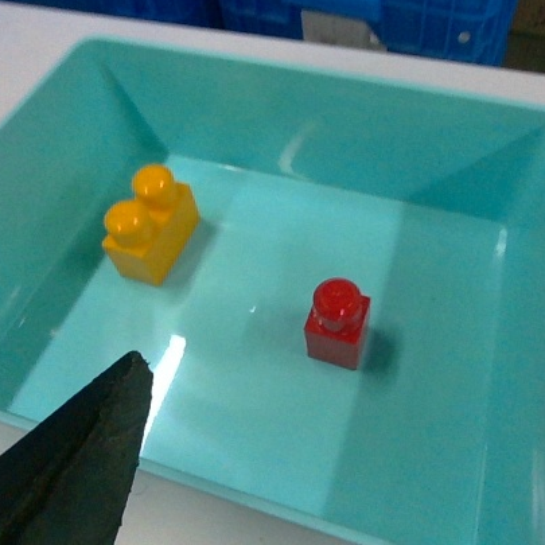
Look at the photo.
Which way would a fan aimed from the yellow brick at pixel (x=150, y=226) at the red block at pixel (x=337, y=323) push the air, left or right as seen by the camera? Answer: right
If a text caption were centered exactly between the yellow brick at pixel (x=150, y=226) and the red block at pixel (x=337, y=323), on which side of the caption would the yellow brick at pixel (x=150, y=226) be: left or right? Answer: left
